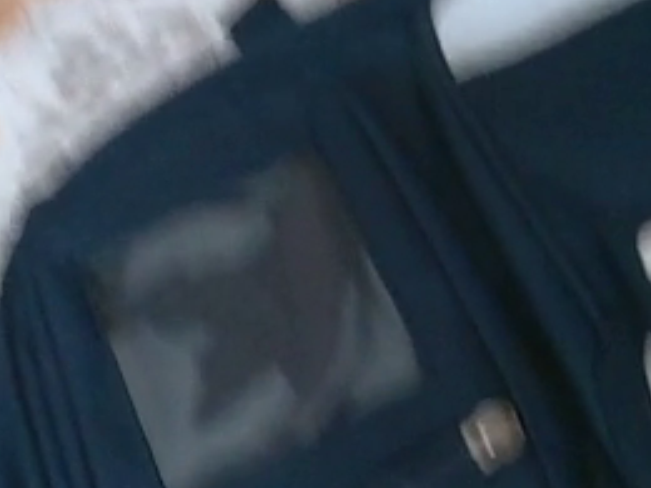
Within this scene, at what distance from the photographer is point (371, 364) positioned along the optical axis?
25.7 cm

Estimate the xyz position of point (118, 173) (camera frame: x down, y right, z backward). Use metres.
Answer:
(-0.022, -0.066, -0.312)

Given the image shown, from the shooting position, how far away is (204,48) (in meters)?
0.404

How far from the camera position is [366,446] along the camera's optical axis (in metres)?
0.247

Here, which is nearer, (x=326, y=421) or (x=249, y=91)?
(x=326, y=421)

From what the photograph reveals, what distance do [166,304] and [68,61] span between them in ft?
0.607

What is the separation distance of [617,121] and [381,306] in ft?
0.273

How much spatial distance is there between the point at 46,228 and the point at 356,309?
10.8 centimetres

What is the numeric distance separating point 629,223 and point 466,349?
2.08 inches

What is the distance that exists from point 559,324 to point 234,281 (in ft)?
0.300

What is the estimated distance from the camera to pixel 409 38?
0.300 meters

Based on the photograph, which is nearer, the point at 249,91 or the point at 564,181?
the point at 564,181

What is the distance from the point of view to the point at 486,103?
0.280 metres

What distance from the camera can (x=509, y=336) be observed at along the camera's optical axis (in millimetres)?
249

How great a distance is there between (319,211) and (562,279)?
0.235 ft

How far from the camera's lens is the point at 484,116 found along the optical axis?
0.278m

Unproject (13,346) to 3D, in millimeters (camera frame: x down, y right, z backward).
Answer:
(31, -96, -294)

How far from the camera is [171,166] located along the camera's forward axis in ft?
1.008

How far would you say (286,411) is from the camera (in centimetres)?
25.8

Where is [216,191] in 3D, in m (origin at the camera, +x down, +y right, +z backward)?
(-0.016, -0.033, -0.297)
